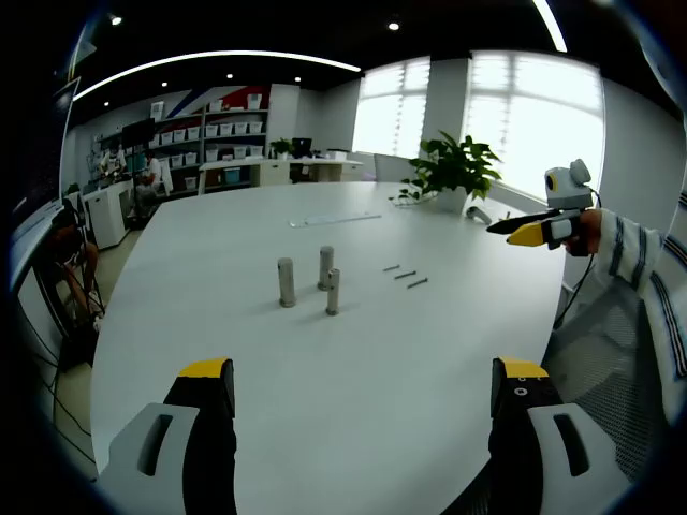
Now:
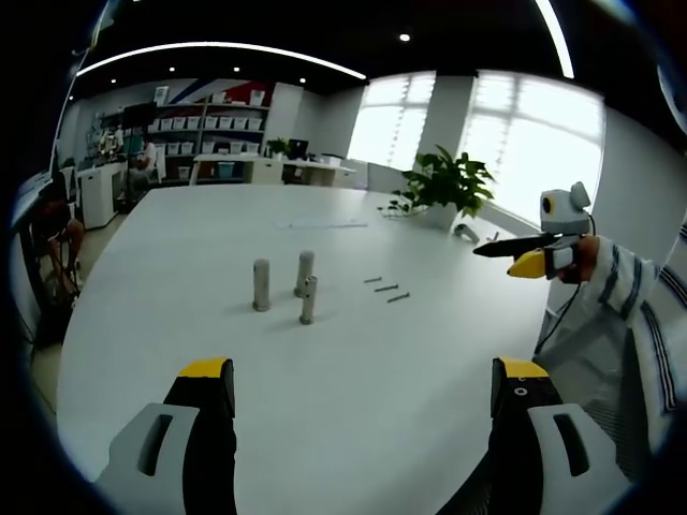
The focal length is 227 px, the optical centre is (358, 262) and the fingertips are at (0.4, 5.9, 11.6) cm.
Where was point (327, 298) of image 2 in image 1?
[350, 289]
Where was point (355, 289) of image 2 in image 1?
[376, 278]
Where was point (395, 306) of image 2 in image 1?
[415, 291]
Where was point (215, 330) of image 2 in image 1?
[242, 330]
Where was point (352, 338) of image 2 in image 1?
[377, 325]
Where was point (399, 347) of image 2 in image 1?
[422, 330]
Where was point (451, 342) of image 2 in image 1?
[470, 323]
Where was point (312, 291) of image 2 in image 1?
[336, 283]
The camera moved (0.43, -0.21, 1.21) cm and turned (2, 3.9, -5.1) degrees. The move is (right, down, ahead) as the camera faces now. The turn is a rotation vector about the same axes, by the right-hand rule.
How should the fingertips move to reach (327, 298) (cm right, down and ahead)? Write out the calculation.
Match in image 1: (350, 289)
Lens distortion: small
Without the rotation = (350, 289) rotated by (-2, -3.9, 5.1) degrees = (332, 296)
Disparity in x = 332 − 327 = 5 px, too small to triangulate
Estimated depth ≈ 32.7 cm
Right of the camera = (x − centre x) × depth / focal length = (327 − 358) × 32.7 / 227 = -4.5 cm
Down from the camera = (y − centre y) × depth / focal length = (298 − 262) × 32.7 / 227 = 5.2 cm
From the fingertips = (right, down, depth) − fingertips = (-4.5, 5.2, 32.7) − (0.4, 5.9, 11.6) = (-4.9, -0.7, 21.1) cm
Between the fingers? no
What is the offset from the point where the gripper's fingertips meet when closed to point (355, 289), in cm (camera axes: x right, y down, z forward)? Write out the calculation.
Match in image 1: (376, 278)
Lens distortion: small
Without the rotation = (376, 278) rotated by (-2, -3.9, 5.1) degrees = (359, 287)
Disparity in x = 359 − 355 = 4 px, too small to triangulate
Estimated depth ≈ 36.9 cm
Right of the camera = (x − centre x) × depth / focal length = (355 − 358) × 36.9 / 227 = -0.5 cm
Down from the camera = (y − centre y) × depth / focal length = (289 − 262) × 36.9 / 227 = 4.4 cm
From the fingertips = (right, down, depth) − fingertips = (-0.5, 4.4, 36.9) − (0.4, 5.9, 11.6) = (-0.9, -1.5, 25.3) cm
Between the fingers? no
